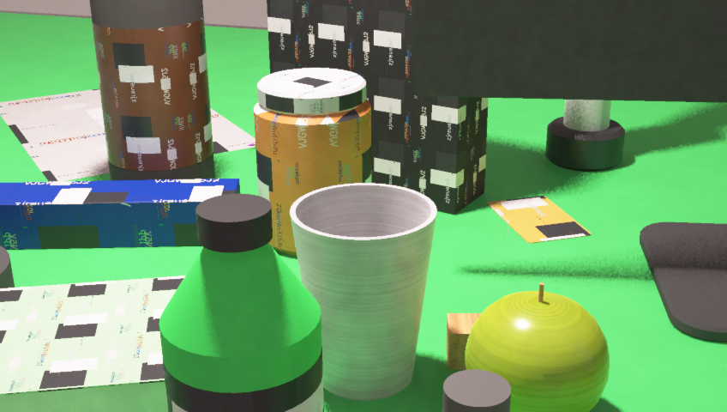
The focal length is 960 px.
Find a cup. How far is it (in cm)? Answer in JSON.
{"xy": [365, 281], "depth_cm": 50.0}
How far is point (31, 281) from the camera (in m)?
0.68
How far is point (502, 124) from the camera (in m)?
1.01
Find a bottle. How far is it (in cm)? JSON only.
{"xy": [241, 320], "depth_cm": 37.2}
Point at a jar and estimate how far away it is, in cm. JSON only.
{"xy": [309, 139], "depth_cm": 67.1}
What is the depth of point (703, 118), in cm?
102.6
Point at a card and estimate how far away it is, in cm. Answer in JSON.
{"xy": [537, 219], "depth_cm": 77.3}
